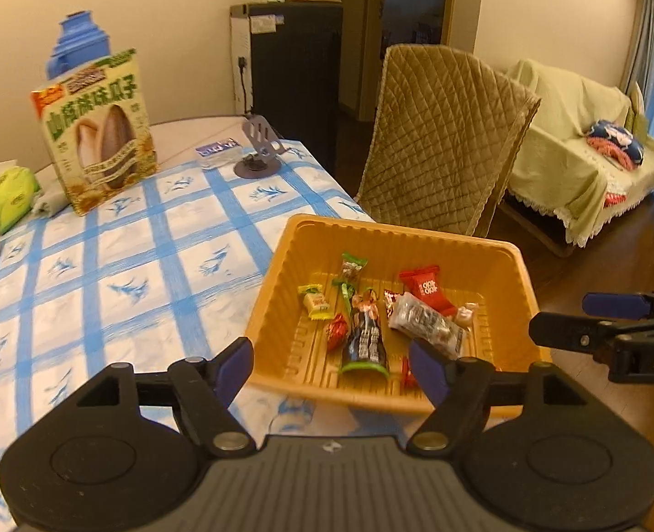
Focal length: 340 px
the spot at pixel (497, 268) ↔ the orange tray at pixel (272, 291) distance = 26 cm
depth difference (the spot at pixel (536, 19) farther than the orange tray at pixel (272, 291)) = 108 cm
sensor-to-desk at pixel (112, 291) distance = 37 cm
larger camera distance the spot at pixel (189, 87) or the spot at pixel (146, 358) = the spot at pixel (189, 87)
farther of the spot at pixel (598, 125) and the spot at pixel (424, 282) = the spot at pixel (598, 125)
deeper of the spot at pixel (552, 138) and the spot at pixel (497, 268) = the spot at pixel (552, 138)
3D distance between the spot at pixel (598, 125) and the desk at pixel (112, 291) = 298 cm
